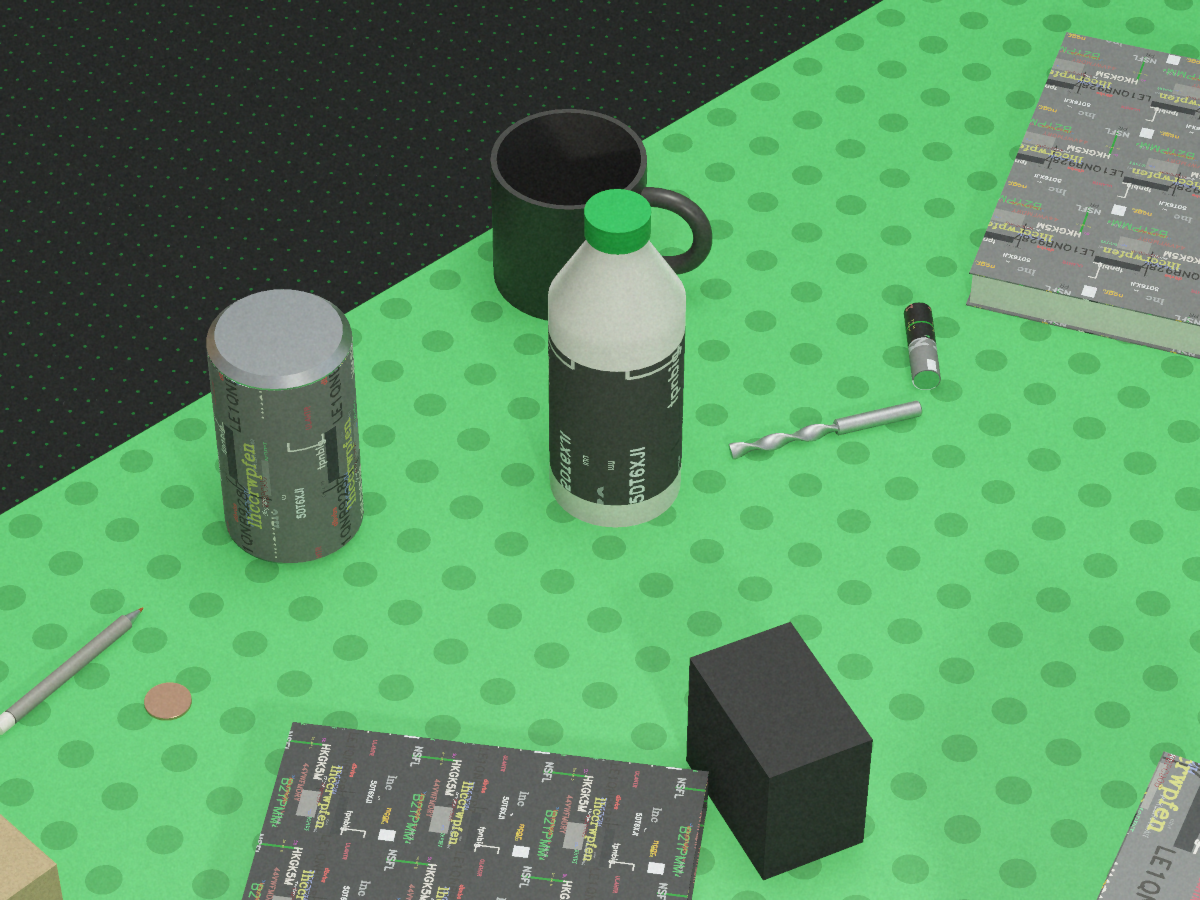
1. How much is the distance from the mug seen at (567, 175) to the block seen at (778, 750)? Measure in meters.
The Euclidean distance from the mug seen at (567, 175) to the block seen at (778, 750) measures 0.43 metres.
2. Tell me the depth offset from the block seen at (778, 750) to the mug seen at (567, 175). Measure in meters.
The camera's distance to the mug seen at (567, 175) is greater than its distance to the block seen at (778, 750) by 0.32 metres.
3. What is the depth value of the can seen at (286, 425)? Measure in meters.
The camera depth at the can seen at (286, 425) is 1.51 metres.
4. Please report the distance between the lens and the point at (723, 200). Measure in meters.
The range from the camera to the point at (723, 200) is 1.77 metres.
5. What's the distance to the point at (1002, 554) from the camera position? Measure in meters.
The point at (1002, 554) has a depth from the camera of 1.59 metres.
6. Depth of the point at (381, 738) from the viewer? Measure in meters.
The point at (381, 738) lies at roughly 1.47 metres from the camera.
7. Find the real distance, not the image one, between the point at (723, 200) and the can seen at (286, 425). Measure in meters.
The real-world distance between the point at (723, 200) and the can seen at (286, 425) is approximately 0.35 metres.
